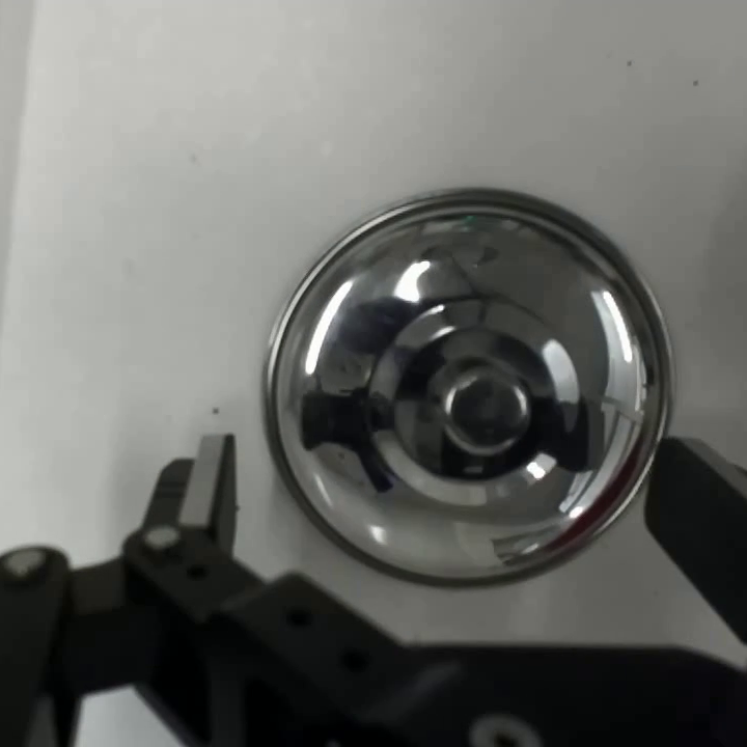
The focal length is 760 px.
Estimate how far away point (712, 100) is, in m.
0.168
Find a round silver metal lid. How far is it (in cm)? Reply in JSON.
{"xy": [472, 359], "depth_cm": 17.2}
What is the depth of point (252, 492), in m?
0.185
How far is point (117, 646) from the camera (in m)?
0.112
